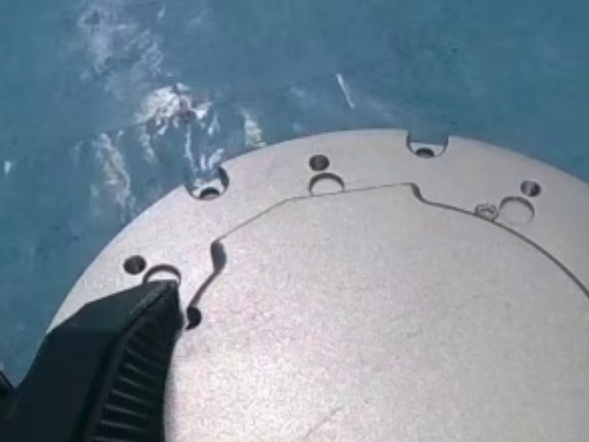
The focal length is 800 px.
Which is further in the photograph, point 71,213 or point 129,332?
point 71,213

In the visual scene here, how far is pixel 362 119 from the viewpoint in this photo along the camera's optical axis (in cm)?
17.3

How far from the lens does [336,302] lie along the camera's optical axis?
10.2 centimetres

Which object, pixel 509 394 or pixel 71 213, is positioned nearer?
pixel 509 394

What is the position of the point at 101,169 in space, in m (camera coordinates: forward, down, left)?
(0.167, -0.011, 0.040)

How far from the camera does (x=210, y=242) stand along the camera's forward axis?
11.4cm

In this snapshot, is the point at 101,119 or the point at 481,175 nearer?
the point at 481,175

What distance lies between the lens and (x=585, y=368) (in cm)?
9.5

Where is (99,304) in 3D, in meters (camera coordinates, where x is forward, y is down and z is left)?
(0.095, 0.010, 0.023)

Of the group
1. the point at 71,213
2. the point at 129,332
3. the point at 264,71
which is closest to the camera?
the point at 129,332

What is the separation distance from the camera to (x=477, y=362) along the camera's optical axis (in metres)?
0.096

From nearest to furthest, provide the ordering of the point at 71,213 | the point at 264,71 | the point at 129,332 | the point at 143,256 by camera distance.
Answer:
1. the point at 129,332
2. the point at 143,256
3. the point at 71,213
4. the point at 264,71

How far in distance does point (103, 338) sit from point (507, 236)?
5.5 cm

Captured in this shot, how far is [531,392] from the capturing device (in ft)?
0.308

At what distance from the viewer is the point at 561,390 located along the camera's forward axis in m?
0.094

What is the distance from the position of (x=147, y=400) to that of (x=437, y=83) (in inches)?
4.46

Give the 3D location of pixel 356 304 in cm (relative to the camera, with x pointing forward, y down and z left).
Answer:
(10.2, 1.1, -0.8)

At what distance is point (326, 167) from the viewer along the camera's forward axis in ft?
0.408

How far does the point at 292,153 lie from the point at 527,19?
9.2 cm

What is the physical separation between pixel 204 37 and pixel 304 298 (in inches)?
4.05

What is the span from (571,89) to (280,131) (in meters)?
0.065

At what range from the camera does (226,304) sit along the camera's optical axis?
0.338ft
